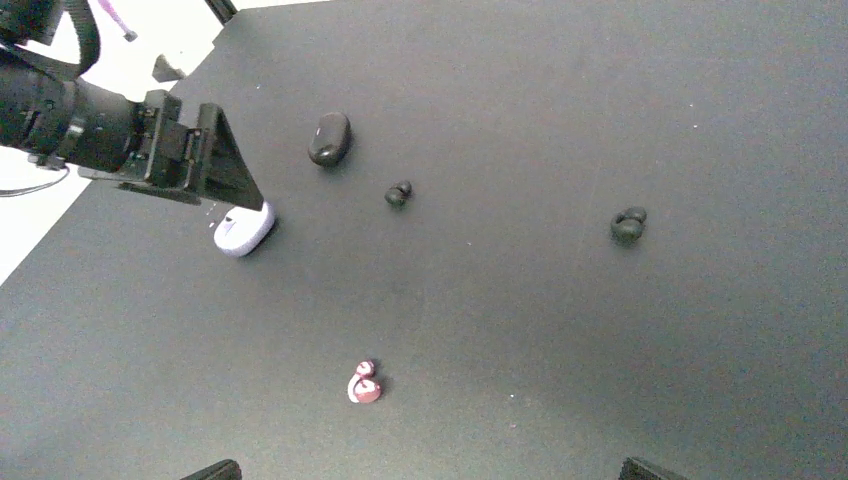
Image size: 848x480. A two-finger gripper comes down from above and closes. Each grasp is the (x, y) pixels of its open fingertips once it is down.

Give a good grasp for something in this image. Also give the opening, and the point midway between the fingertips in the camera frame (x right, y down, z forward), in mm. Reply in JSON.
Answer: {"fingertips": [[326, 405], [411, 381]], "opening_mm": 66, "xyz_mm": [-36, 107, 305]}

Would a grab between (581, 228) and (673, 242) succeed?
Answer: Yes

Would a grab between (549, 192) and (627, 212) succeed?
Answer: No

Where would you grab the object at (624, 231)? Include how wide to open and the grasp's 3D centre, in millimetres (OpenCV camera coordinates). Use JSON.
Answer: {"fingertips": [[596, 221], [661, 228]], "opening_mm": 43, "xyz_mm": [151, -12, 311]}

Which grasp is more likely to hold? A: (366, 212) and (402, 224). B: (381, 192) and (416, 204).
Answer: B

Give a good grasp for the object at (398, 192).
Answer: [[375, 223], [423, 167]]

